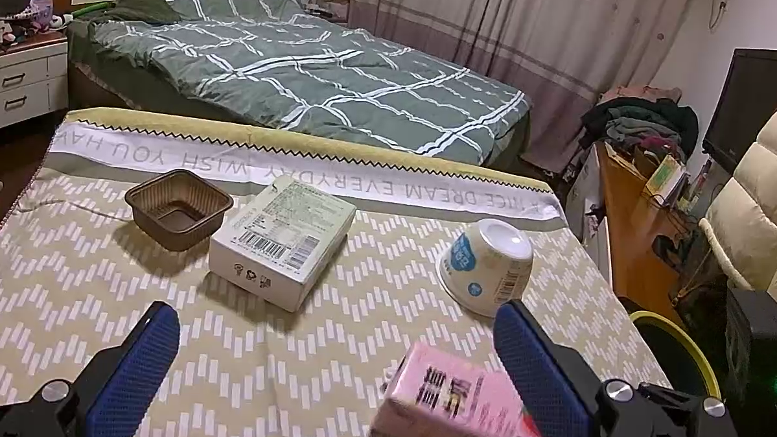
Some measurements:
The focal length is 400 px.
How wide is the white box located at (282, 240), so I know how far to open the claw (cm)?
around 7.9 centimetres
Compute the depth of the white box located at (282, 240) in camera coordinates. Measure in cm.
around 28.3 centimetres
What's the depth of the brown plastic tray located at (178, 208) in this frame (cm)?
around 32.6 centimetres
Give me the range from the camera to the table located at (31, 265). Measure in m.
around 0.229 metres
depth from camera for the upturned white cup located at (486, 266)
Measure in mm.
around 309 millimetres
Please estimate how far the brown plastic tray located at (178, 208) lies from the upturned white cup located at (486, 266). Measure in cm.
around 26.5 centimetres
